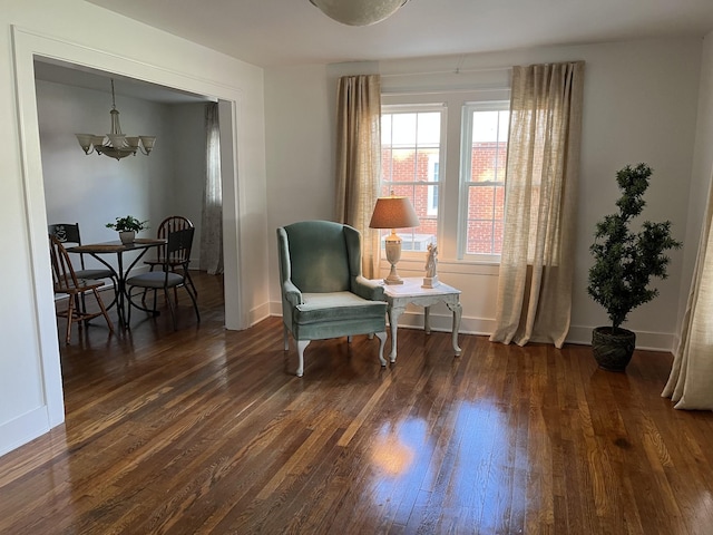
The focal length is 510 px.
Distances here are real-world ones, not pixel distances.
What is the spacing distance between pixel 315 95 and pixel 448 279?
218cm

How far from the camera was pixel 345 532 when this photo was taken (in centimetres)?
207

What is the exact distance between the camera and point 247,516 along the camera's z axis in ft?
7.12

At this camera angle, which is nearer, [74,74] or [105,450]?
[105,450]

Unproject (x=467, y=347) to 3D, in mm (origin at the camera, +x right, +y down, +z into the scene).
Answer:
(961, 690, 4445)

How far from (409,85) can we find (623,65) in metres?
1.75

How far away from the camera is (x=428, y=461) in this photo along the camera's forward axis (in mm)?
2590

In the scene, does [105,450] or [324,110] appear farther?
[324,110]

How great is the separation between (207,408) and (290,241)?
163 centimetres

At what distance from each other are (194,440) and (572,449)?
2.03m

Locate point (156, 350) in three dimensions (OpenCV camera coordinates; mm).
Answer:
(-1690, 702, 4336)

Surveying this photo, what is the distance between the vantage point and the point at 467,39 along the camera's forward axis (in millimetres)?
3973

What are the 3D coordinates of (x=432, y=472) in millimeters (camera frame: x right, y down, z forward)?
(372, 997, 2502)

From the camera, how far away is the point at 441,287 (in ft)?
14.2

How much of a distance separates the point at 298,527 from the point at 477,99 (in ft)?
12.3

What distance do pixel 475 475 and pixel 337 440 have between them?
0.76 meters

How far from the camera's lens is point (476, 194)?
4715 mm

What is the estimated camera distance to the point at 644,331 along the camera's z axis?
435 cm

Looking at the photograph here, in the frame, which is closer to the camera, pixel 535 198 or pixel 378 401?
pixel 378 401

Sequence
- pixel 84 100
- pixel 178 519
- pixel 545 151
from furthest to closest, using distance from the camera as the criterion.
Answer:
pixel 84 100 → pixel 545 151 → pixel 178 519

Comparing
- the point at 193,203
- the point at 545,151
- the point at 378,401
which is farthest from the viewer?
the point at 193,203

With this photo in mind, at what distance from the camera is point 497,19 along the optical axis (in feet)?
11.5

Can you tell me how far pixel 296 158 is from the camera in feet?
16.8
